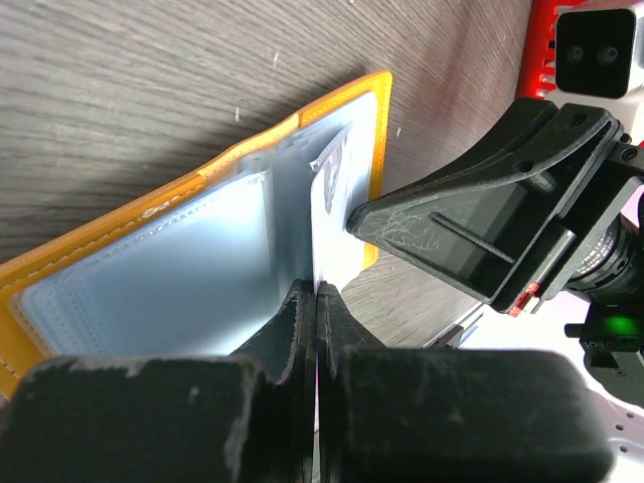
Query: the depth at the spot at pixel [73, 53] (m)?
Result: 0.079 m
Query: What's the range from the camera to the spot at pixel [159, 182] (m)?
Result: 0.104 m
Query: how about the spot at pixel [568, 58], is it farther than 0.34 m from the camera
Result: nope
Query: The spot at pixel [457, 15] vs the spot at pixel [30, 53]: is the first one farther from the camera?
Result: yep
